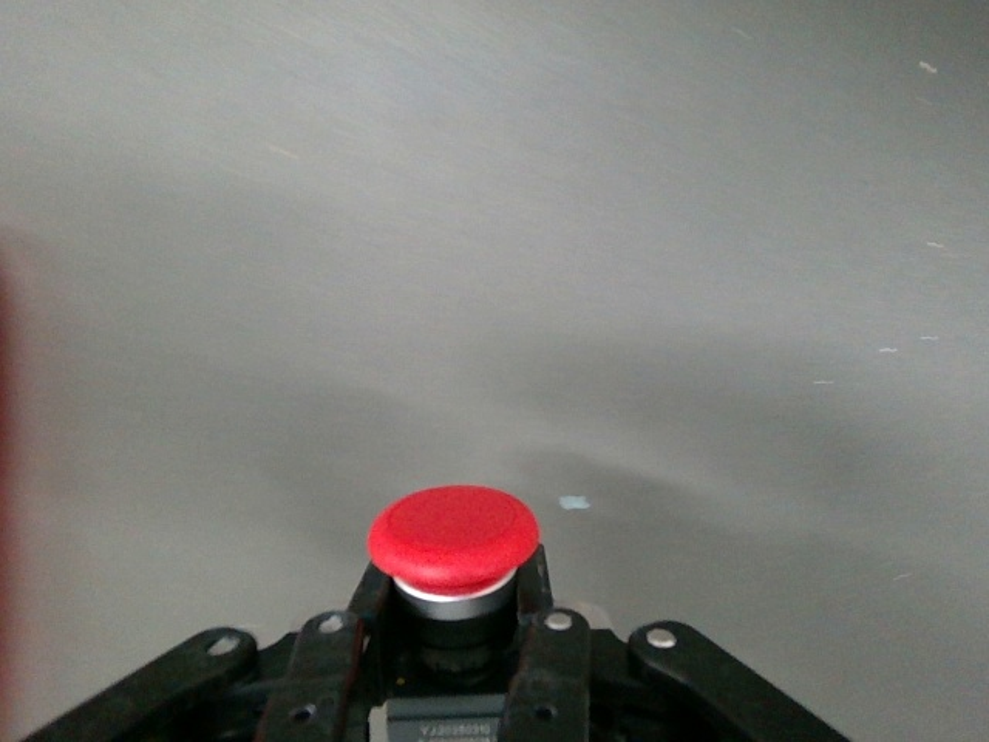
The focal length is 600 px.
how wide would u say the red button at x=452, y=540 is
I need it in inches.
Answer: Somewhere near 1.5 in.
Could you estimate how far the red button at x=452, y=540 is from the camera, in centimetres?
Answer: Its depth is about 13.2 cm.
